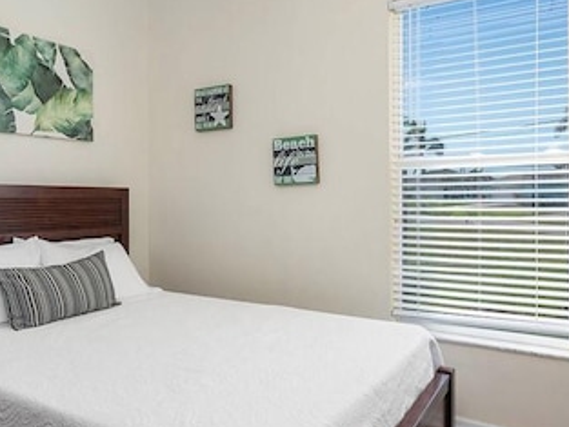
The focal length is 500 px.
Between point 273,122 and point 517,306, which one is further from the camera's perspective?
point 273,122

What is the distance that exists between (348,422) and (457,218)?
5.28ft

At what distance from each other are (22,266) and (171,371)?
4.22 ft

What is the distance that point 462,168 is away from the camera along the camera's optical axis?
2822 millimetres

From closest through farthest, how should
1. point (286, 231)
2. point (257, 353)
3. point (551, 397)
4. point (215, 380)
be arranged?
point (215, 380)
point (257, 353)
point (551, 397)
point (286, 231)

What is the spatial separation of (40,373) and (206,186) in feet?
6.54

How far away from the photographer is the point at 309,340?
2.19 meters

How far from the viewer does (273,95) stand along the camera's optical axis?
10.7 feet

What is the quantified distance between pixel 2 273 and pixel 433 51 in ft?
8.38

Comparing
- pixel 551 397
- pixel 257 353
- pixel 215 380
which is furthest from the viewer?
pixel 551 397

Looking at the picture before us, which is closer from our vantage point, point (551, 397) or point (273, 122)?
point (551, 397)

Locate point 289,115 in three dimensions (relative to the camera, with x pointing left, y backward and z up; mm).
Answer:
(-26, -3207, 629)

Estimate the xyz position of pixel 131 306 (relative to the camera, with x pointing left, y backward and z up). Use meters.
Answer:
(0.86, -2.78, -0.52)

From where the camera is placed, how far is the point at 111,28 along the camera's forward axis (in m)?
3.50

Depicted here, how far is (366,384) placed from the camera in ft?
5.76

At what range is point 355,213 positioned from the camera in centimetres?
303

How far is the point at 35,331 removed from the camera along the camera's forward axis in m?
2.25

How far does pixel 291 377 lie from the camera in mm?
1770

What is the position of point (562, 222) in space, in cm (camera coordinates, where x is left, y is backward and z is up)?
(-137, -260, -4)

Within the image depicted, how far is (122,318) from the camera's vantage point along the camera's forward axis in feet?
8.17

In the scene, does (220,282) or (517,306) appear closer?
(517,306)

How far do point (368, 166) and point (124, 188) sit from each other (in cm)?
176

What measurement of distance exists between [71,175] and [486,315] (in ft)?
8.70
